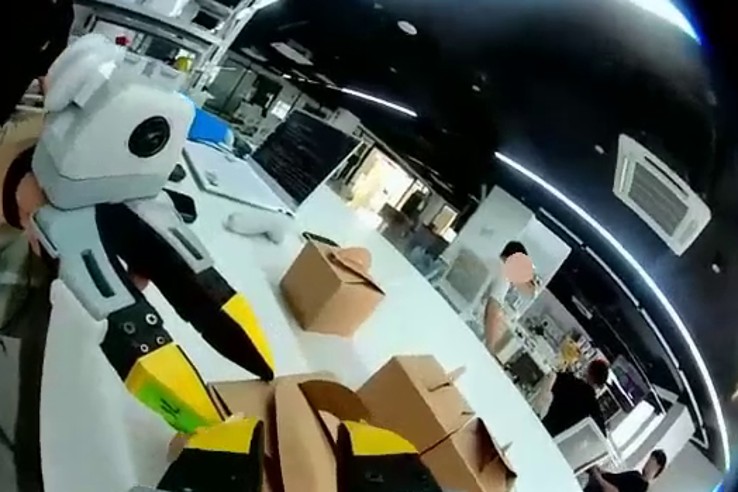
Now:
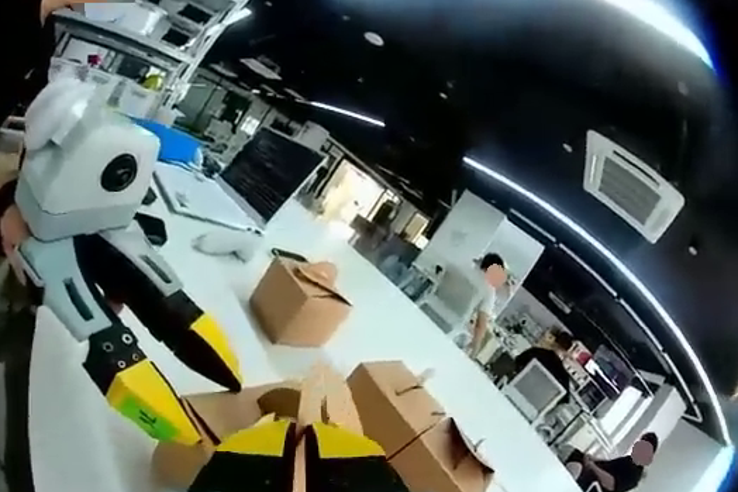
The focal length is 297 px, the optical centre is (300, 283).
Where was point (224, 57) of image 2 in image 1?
[255, 41]
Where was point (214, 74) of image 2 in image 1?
[244, 57]
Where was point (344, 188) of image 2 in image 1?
[374, 176]
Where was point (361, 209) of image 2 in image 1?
[390, 198]
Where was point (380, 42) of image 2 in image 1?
[414, 32]
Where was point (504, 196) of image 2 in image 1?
[534, 194]
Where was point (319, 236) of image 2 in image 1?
[348, 222]
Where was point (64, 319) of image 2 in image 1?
[80, 294]
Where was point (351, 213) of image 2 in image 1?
[380, 202]
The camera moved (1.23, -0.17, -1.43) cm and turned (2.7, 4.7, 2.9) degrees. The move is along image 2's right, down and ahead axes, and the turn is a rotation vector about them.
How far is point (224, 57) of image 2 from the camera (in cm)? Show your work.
Same point in image 1: (255, 41)
Lens distortion: too large to triangulate
Estimated depth ≈ 427.4 cm
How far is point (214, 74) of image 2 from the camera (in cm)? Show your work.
Same point in image 1: (244, 57)
Lens distortion: too large to triangulate
Estimated depth ≈ 455.0 cm
